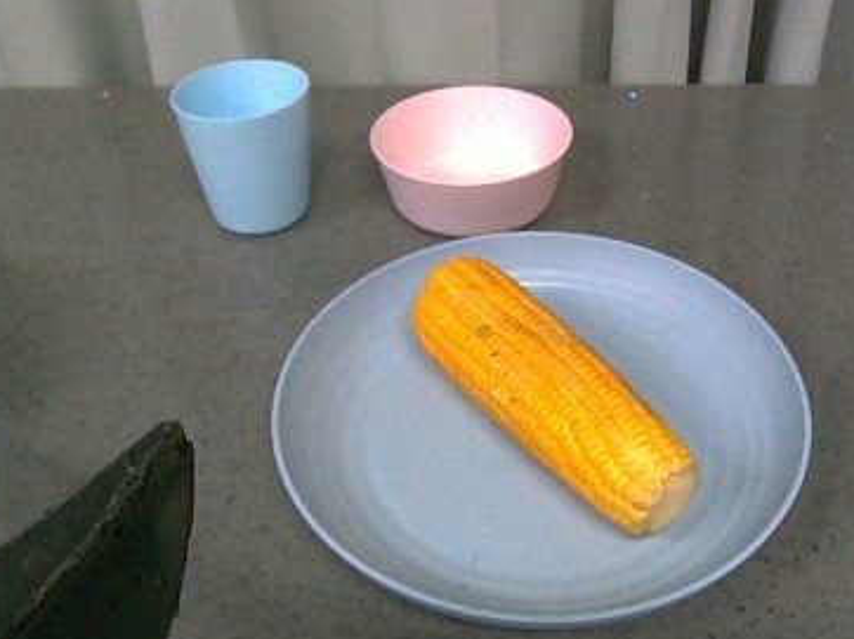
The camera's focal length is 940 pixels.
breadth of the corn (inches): 2
